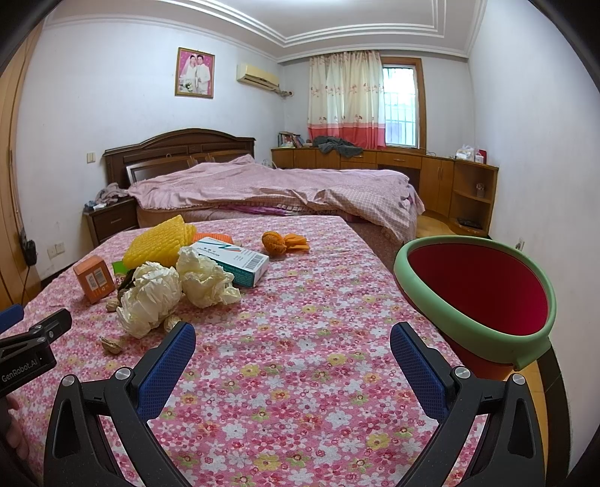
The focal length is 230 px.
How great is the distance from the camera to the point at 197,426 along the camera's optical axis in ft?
0.332

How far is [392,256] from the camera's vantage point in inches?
29.20

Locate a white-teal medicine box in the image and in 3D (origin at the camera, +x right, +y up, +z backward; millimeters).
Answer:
(240, 258), at (-61, -2, -255)

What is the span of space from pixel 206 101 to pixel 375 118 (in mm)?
2315

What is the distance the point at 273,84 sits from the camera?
290.3 cm

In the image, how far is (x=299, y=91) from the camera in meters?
3.205

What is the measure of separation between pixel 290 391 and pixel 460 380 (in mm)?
105

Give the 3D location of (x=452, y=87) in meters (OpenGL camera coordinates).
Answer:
(2.215, 2.381, -2.013)

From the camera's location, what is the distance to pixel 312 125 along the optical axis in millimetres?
3288

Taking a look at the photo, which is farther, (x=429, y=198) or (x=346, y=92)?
(x=346, y=92)

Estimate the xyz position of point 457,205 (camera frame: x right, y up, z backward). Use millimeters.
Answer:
(1863, 586, -2133)

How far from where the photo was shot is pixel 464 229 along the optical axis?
195.0cm

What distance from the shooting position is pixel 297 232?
0.409 m

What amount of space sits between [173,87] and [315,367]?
2.783 meters

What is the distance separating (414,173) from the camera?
259.5 cm

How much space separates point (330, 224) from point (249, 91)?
10.843 ft

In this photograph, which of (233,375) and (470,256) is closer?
(233,375)

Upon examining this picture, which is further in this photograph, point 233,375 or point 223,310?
point 223,310
